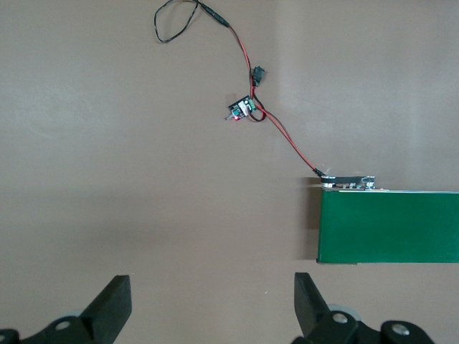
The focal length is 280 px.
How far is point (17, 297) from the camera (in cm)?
61.4
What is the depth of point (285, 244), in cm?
62.8
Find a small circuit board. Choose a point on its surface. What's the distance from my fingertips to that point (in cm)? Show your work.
Where the fingertips would meet: pixel (214, 280), depth ≈ 16.4 cm
Small circuit board: pixel (244, 107), depth ≈ 57.9 cm
Ahead = object depth - fingertip depth = 57.9 - 16.4 = 41.5 cm
Right of the fingertips ≈ 3.7 cm
Down from the fingertips ≈ -20.4 cm
Total distance = sqrt(ahead^2 + right^2 + down^2) = sqrt(41.5^2 + 3.7^2 + (-20.4)^2) = 46.4 cm
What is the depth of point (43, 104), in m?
0.572
